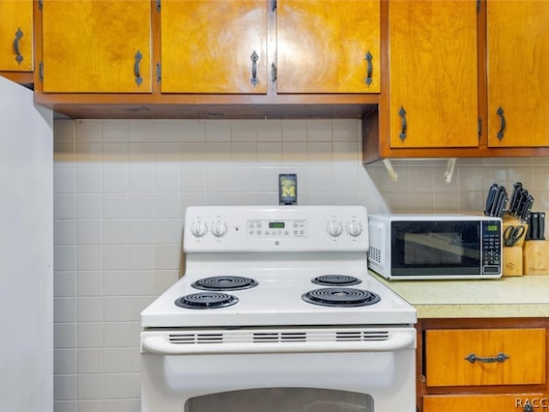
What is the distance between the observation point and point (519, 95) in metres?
1.39

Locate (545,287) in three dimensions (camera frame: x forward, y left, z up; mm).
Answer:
(1288, -930, -280)

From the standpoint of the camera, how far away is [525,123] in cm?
140

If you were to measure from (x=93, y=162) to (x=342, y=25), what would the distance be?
47.1 inches

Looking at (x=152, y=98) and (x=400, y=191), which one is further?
(x=400, y=191)

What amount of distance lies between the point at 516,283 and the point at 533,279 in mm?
143

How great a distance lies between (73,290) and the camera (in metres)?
1.71

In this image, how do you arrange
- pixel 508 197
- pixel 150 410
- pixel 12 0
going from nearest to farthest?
pixel 150 410 → pixel 12 0 → pixel 508 197

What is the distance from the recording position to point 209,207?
5.16ft

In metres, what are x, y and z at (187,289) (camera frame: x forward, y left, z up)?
(1.32, 0.30, -0.29)

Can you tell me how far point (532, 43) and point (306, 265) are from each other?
119cm

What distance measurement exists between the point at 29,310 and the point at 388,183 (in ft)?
4.99

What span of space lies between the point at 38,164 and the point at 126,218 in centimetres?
40

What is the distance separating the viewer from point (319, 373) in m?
1.00

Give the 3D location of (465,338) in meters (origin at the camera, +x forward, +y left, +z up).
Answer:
(1.09, -0.55, -0.38)

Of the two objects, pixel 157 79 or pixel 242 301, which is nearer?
pixel 242 301

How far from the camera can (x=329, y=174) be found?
5.69 feet

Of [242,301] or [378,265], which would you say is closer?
[242,301]

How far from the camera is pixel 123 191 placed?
1.71m

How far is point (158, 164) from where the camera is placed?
1.72 metres

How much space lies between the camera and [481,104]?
1401 mm

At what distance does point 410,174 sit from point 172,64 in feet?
3.66

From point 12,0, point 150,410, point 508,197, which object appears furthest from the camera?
point 508,197
